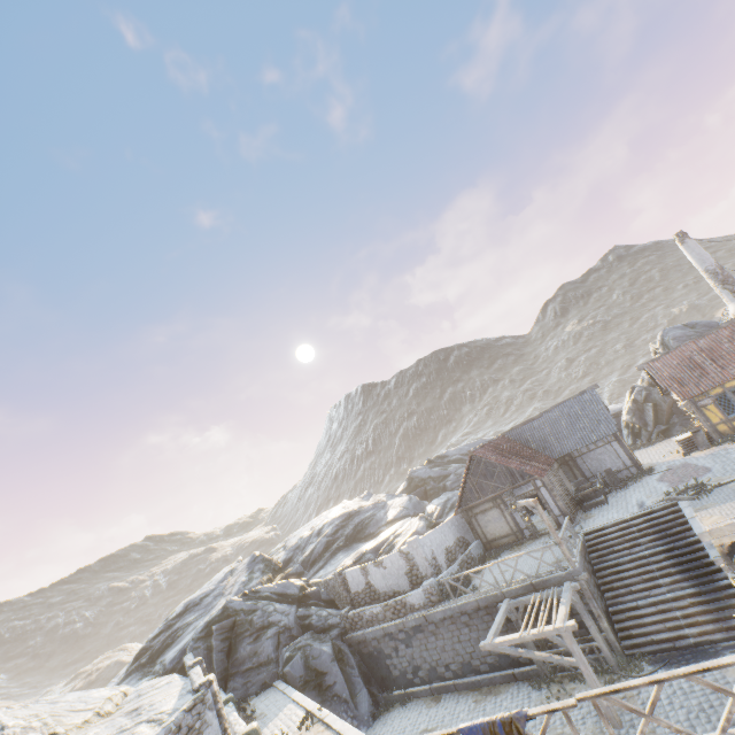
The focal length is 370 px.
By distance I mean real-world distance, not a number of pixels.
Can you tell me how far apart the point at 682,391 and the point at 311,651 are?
26.5 m

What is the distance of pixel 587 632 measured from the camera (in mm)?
14781

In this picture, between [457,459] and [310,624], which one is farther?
[457,459]

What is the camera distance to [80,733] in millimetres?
16531

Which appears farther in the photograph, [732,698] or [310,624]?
[310,624]

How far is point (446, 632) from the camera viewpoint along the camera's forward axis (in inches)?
715

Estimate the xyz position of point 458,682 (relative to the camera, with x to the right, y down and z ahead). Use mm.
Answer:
(4278, 14770, 17219)

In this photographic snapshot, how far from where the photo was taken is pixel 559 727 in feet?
41.2

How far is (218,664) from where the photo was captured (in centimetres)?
2094

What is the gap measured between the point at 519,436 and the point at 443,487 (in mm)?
14758

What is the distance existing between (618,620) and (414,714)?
10259 mm

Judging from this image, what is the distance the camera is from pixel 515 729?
23.8ft

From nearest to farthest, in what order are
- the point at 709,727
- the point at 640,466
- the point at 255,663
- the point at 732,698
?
1. the point at 732,698
2. the point at 709,727
3. the point at 255,663
4. the point at 640,466

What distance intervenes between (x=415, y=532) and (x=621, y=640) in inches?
516

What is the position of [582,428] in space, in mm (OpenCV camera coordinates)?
(14575, 4159, 24875)

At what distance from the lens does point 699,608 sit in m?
13.5

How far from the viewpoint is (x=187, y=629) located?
26422 millimetres

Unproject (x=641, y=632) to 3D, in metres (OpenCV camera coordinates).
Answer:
(10.57, 10.21, 14.18)

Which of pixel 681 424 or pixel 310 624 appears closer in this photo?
pixel 310 624

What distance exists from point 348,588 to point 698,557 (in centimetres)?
1770

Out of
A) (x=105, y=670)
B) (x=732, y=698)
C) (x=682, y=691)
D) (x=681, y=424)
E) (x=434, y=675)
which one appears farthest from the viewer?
(x=105, y=670)

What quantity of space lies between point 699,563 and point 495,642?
876 cm

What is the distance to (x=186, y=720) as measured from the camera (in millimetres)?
11906
